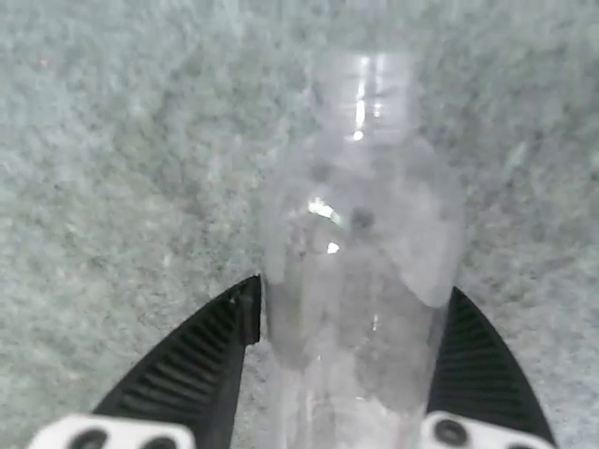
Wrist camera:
The surface at (97, 113) is how far from the camera? Report lengths in m. Leave out the unit.
0.108
Camera-to-surface at (133, 72) range? Report lengths in m. Leave out the unit.
0.103
Depth of the surface at (148, 343) from the viewer? Report lengths in m. Leave out the unit.
0.137
